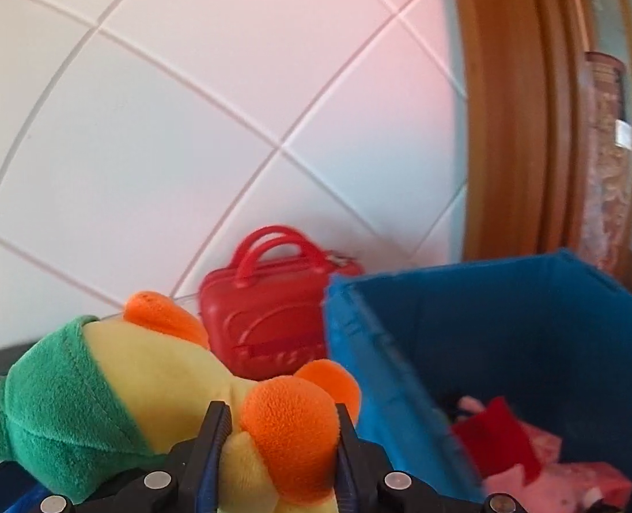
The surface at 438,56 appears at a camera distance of twenty-eight inches.
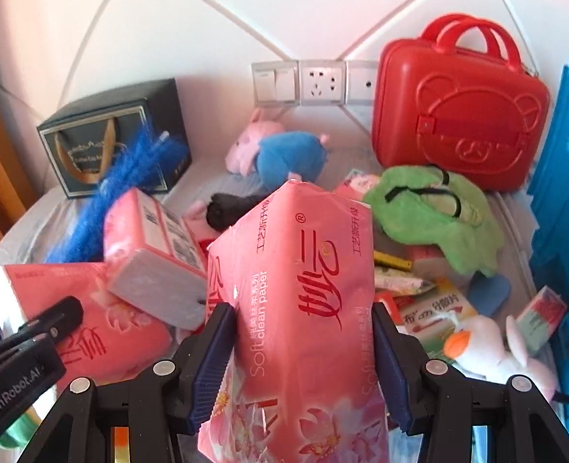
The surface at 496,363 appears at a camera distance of seven inches.
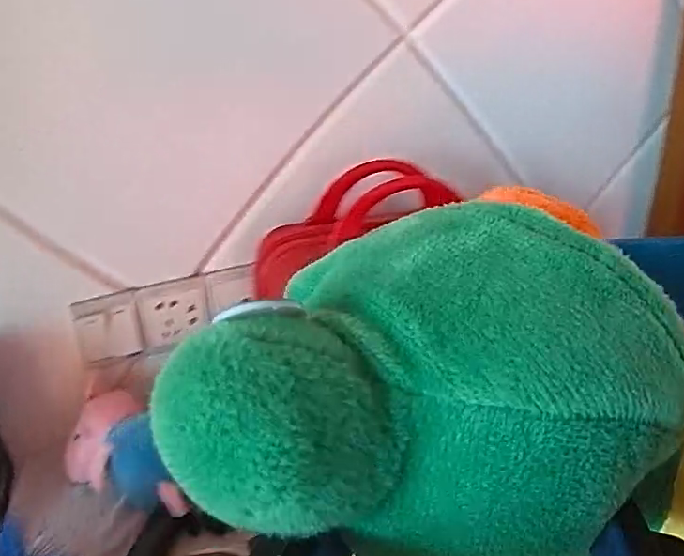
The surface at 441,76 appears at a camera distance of twenty-seven inches.
